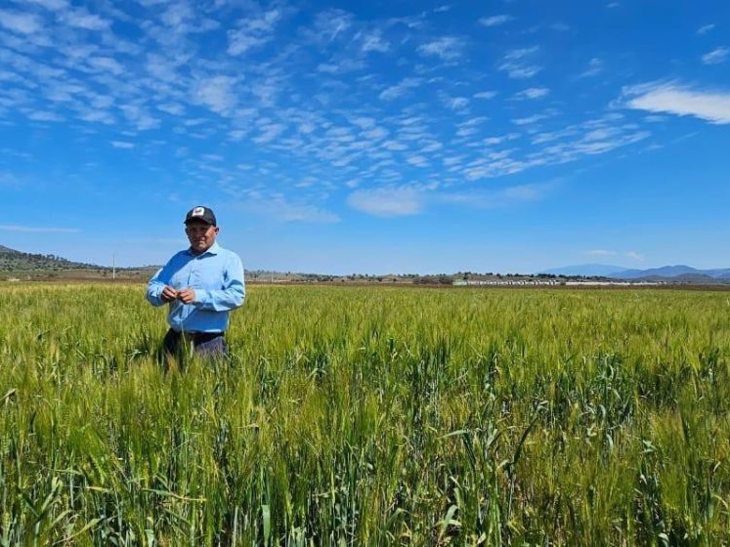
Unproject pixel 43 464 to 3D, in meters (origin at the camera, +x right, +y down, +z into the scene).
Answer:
(-1.29, 0.77, 1.91)

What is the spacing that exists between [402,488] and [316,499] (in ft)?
1.24

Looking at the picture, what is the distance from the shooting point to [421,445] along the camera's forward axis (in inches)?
102

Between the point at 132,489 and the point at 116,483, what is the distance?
2.3 inches

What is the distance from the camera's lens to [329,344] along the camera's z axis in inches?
186

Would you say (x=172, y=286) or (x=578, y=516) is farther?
(x=172, y=286)

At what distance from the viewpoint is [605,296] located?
80.5 feet

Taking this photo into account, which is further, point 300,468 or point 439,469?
point 439,469

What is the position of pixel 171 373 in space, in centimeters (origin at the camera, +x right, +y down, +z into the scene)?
(-107, 55, 268)

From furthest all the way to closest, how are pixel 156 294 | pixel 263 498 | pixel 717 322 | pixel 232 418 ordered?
1. pixel 717 322
2. pixel 156 294
3. pixel 232 418
4. pixel 263 498

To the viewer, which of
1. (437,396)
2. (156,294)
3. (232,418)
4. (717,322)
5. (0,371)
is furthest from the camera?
(717,322)

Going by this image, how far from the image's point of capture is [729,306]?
14.4 m

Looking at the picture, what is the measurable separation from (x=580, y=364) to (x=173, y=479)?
3.10 metres

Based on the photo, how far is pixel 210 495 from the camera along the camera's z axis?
65.1 inches

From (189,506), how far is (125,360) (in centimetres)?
303

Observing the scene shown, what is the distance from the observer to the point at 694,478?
1967mm

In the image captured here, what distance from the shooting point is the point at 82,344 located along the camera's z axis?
4.50 m

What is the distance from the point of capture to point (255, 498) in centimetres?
178

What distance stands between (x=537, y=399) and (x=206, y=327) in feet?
8.78

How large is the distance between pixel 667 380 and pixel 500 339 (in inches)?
49.7

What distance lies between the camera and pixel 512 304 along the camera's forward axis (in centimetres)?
1244

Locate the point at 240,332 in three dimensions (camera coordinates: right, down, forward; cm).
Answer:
(-138, 66, 544)

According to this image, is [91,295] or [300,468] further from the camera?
[91,295]
